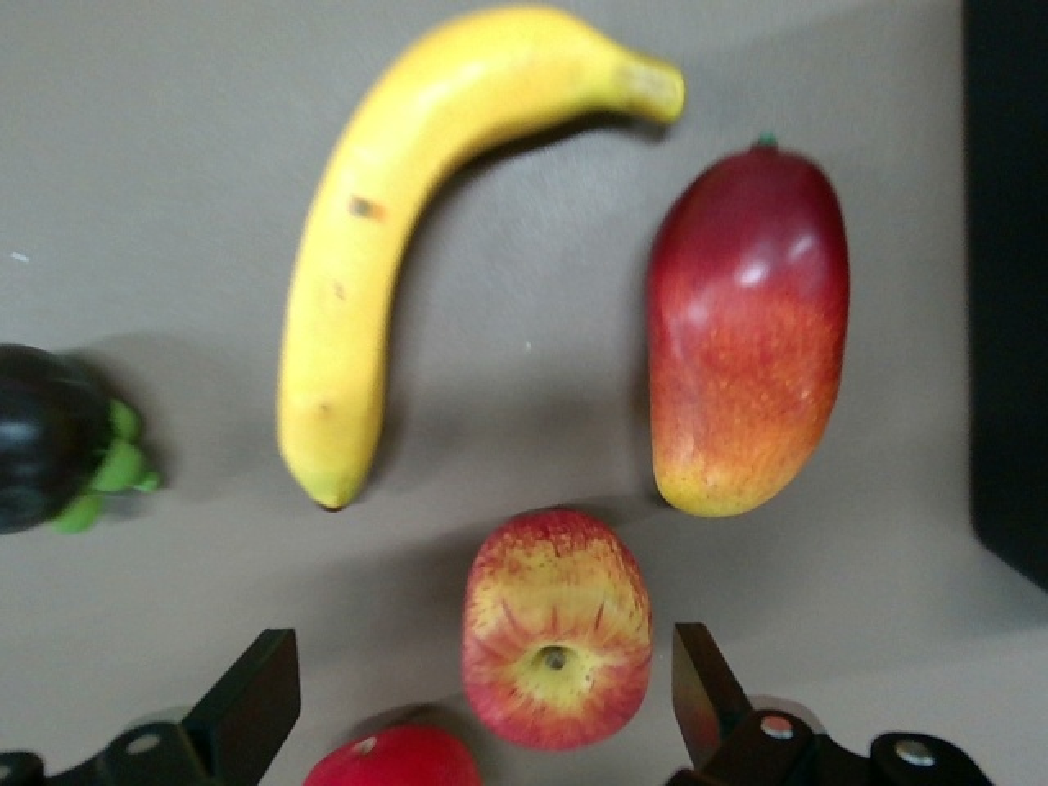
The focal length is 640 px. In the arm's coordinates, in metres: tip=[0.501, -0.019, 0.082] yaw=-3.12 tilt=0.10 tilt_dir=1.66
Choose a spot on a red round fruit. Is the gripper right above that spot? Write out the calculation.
Red round fruit: at (395, 760)
Where the gripper would land: (496, 569)
Offset right in the picture ~ -0.039 m
Offset up in the picture ~ -0.078 m
Picture right, in the arm's axes = (cos(yaw), sin(yaw)) = (cos(-3.12), sin(-3.12)) = (-1.000, -0.022)
Picture up, in the arm's axes = (-sin(yaw), cos(yaw)) = (0.022, -1.000)
Move = offset right * picture right + offset up * picture up = -0.039 * (-1.000, -0.022) + (-0.078) * (0.022, -1.000) = (0.037, 0.079) m
New position = tip + move = (0.501, -0.019) + (0.037, 0.079) = (0.538, 0.060) m
Length of the move = sqrt(0.037**2 + 0.079**2) = 0.087 m
Lined up (within 0.02 m)? 0.087 >= 0.02, so no
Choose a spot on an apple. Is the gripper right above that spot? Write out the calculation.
Apple: at (555, 629)
Where the gripper would land: (496, 569)
Offset right in the picture ~ 0.019 m
Offset up in the picture ~ -0.013 m
Picture right, in the arm's axes = (cos(yaw), sin(yaw)) = (cos(-3.12), sin(-3.12)) = (-1.000, -0.022)
Picture up, in the arm's axes = (-sin(yaw), cos(yaw)) = (0.022, -1.000)
Move = offset right * picture right + offset up * picture up = 0.019 * (-1.000, -0.022) + (-0.013) * (0.022, -1.000) = (-0.019, 0.013) m
New position = tip + move = (0.501, -0.019) + (-0.019, 0.013) = (0.482, -0.006) m
Length of the move = sqrt((-0.019)**2 + 0.013**2) = 0.023 m
Lined up (within 0.02 m)? 0.023 >= 0.02, so no
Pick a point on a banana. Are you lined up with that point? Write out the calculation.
Banana: at (383, 246)
Where the gripper would land: (496, 569)
Offset right in the picture ~ -0.033 m
Offset up in the picture ~ 0.103 m
Picture right, in the arm's axes = (cos(yaw), sin(yaw)) = (cos(-3.12), sin(-3.12)) = (-1.000, -0.022)
Picture up, in the arm's axes = (-sin(yaw), cos(yaw)) = (0.022, -1.000)
Move = offset right * picture right + offset up * picture up = -0.033 * (-1.000, -0.022) + 0.103 * (0.022, -1.000) = (0.035, -0.102) m
New position = tip + move = (0.501, -0.019) + (0.035, -0.102) = (0.536, -0.121) m
Length of the move = sqrt(0.035**2 + (-0.102)**2) = 0.108 m
Lined up (within 0.02 m)? 0.108 >= 0.02, so no
